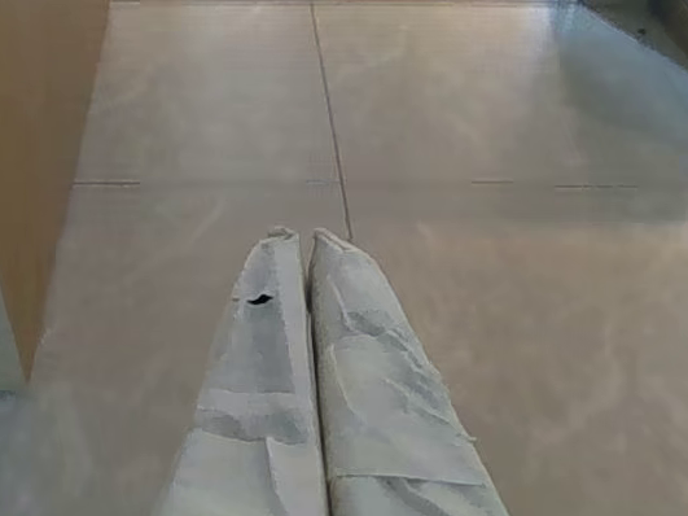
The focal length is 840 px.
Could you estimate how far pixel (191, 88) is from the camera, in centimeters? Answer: 144.5cm.
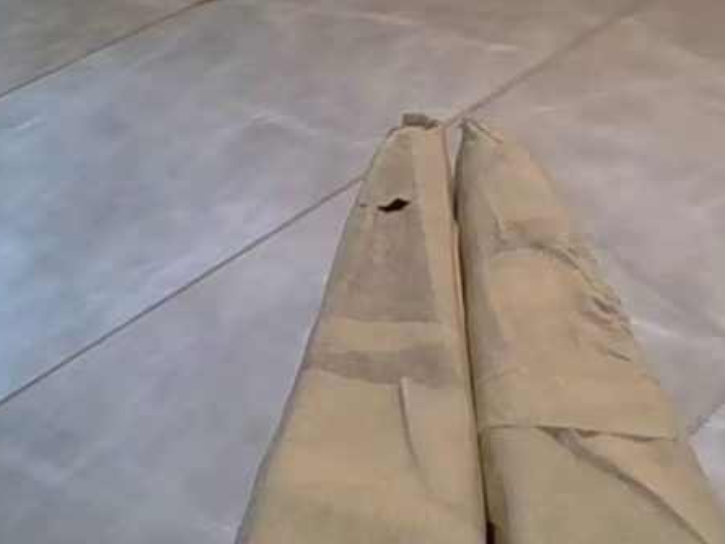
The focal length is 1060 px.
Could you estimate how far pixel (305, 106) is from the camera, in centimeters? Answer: 118.2cm.
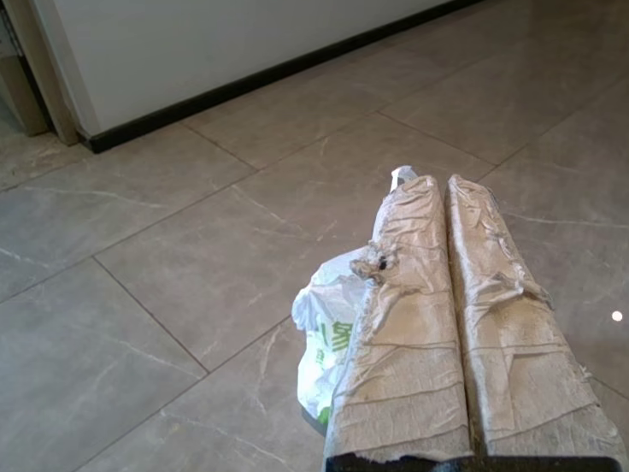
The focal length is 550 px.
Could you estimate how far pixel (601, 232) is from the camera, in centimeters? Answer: 110.0cm.
